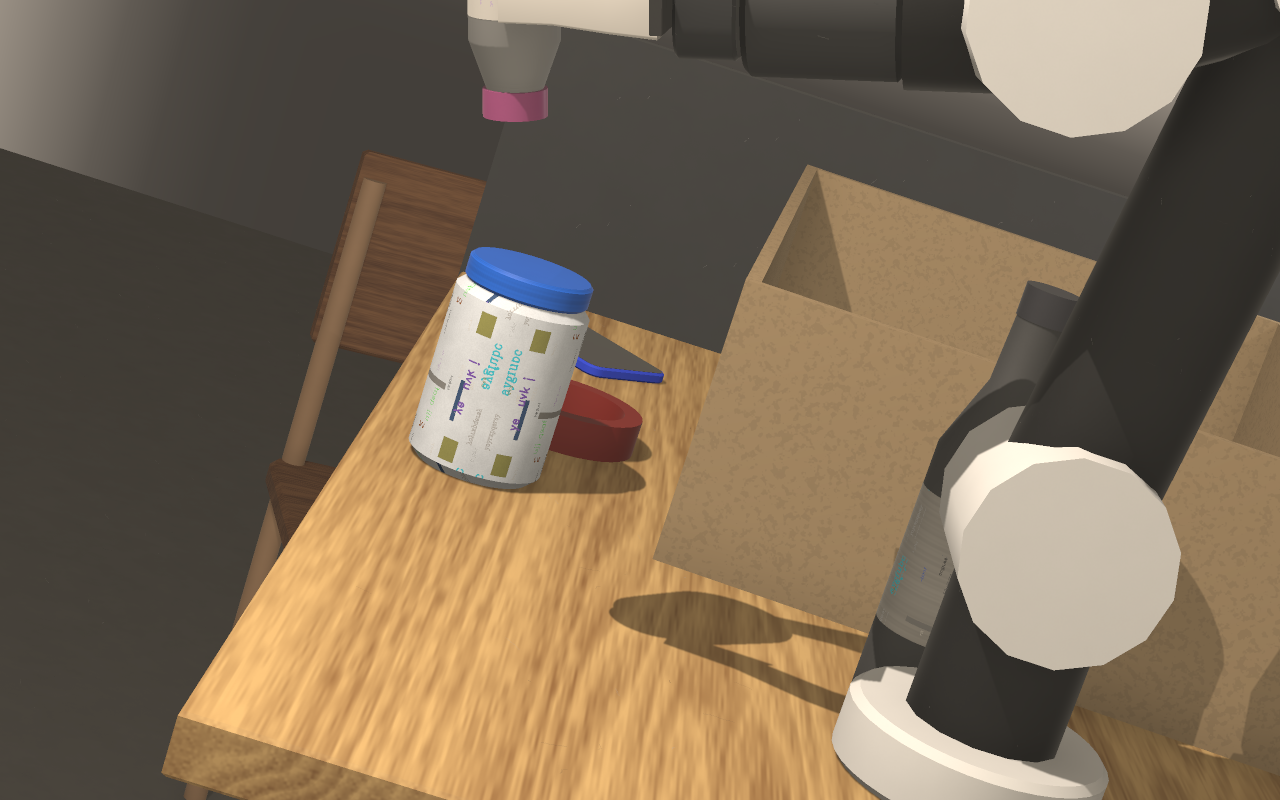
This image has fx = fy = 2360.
Say which is nearer to the lens: the jar seen at x=501, y=368 or the bottle seen at x=511, y=63.
=> the bottle
Say which is nearer to the lens: the surface at x=430, y=375 or the surface at x=314, y=350.
=> the surface at x=430, y=375
Say which is nearer to the lens: the surface at x=1169, y=316 or the surface at x=272, y=459.
=> the surface at x=1169, y=316
How far apart are the surface at x=314, y=350 and the bottle seen at x=511, y=63 in real space, point to point (cm)? Roughly is fine. Spell it out.
=> one hundred seventy-nine centimetres
What is the direct line distance between the surface at x=430, y=375 and the jar seen at x=501, y=368 (cm)? Roughly is fine. Spell it out.
=> five centimetres
how far apart the surface at x=804, y=123 and the surface at x=1013, y=294
Use cm. Roughly is fine. Spell it out.
=> twenty-seven centimetres
What's the camera depth reading for the surface at x=908, y=239 (cm)? Roughly is fine. Spell it out.
=> one hundred eighty-eight centimetres
